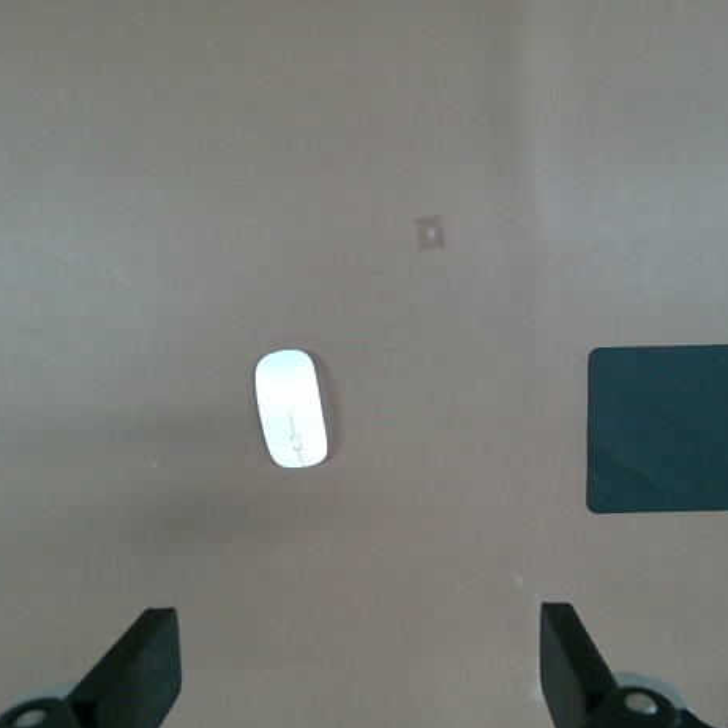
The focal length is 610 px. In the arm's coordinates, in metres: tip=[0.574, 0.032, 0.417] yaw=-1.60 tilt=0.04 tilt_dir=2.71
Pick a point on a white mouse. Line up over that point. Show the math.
White mouse: at (289, 403)
Spot straight below the gripper: (398, 394)
Offset right in the image ≈ -0.104 m
Offset up in the image ≈ -0.006 m
Image right, in the arm's axes = (cos(yaw), sin(yaw)) = (cos(-1.60), sin(-1.60)) = (-0.029, -1.000)
Image up, in the arm's axes = (-sin(yaw), cos(yaw)) = (1.000, -0.029)
Move = offset right × image right + offset up × image up = -0.104 × (-0.029, -1.000) + (-0.006) × (1.000, -0.029) = (-0.003, 0.104) m
Goal = tip + move = (0.574, 0.032) + (-0.003, 0.104) = (0.571, 0.136) m
Length of the move = √((-0.003)² + 0.104²) = 0.104 m
Lined up before moving (within 0.02 m)? 0.104 ≥ 0.02, so no
